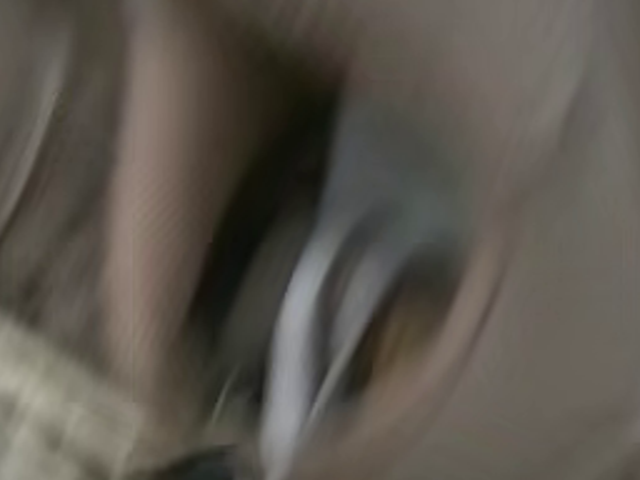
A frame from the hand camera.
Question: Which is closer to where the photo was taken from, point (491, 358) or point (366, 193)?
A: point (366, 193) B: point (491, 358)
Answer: B

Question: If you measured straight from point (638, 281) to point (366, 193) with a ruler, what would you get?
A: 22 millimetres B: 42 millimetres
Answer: B

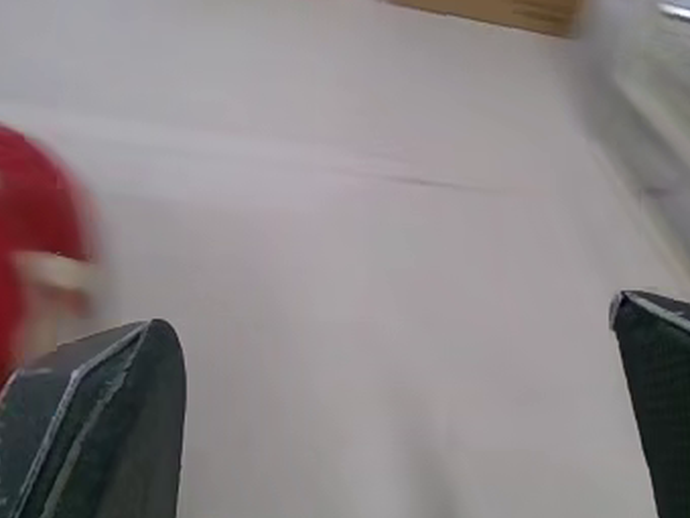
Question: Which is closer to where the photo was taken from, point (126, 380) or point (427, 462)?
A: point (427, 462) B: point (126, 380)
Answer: B

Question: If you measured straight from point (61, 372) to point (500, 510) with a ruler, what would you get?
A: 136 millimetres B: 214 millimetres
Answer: A

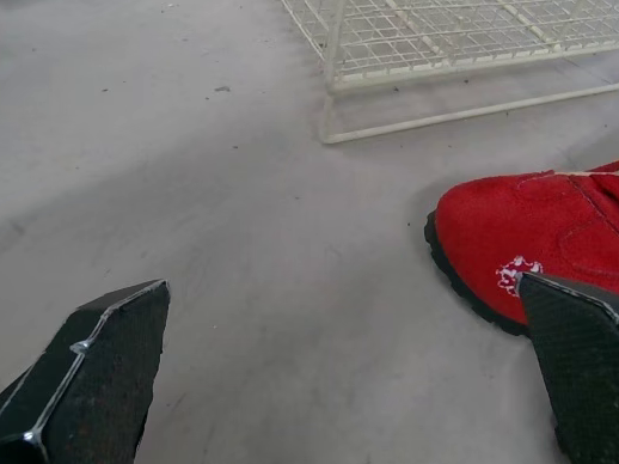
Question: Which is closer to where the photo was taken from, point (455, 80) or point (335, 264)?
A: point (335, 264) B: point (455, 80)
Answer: A

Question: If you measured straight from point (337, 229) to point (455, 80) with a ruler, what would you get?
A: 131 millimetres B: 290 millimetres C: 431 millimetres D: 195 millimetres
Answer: A

